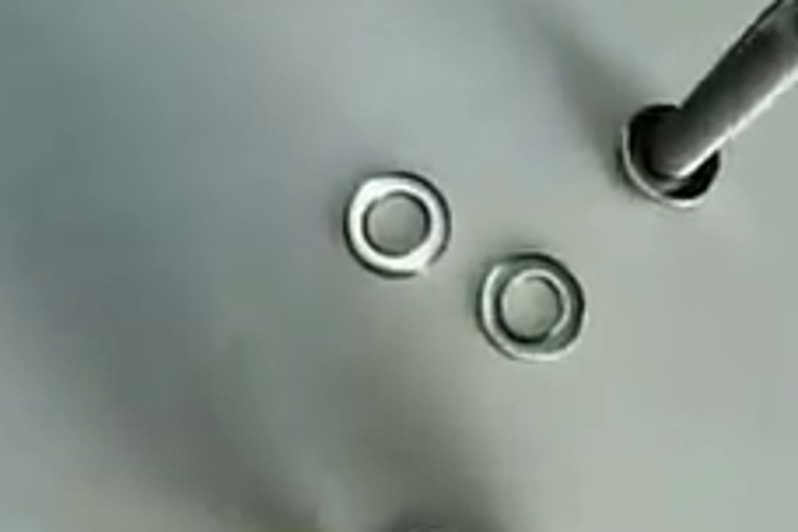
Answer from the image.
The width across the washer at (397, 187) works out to 18mm.
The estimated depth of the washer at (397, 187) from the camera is 130mm.
